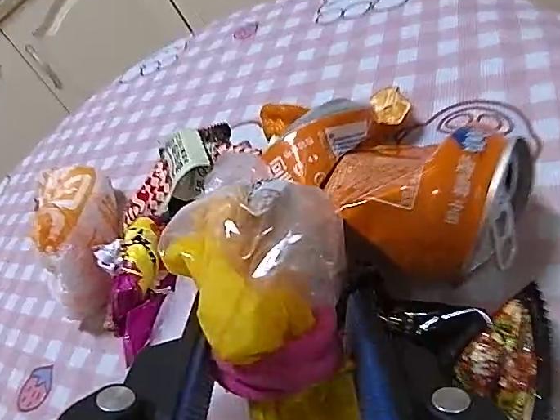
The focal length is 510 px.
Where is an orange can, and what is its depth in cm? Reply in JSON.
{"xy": [442, 207], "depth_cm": 13.2}
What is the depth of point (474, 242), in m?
0.13
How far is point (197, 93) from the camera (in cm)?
36.0
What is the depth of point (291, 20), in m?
0.37
